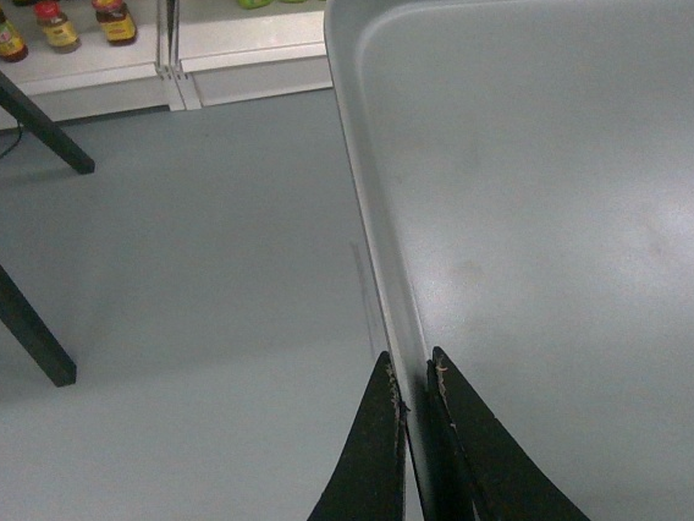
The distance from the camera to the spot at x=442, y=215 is 117 millimetres.
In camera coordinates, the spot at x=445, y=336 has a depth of 104 millimetres.
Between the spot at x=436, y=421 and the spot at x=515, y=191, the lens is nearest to the spot at x=436, y=421.
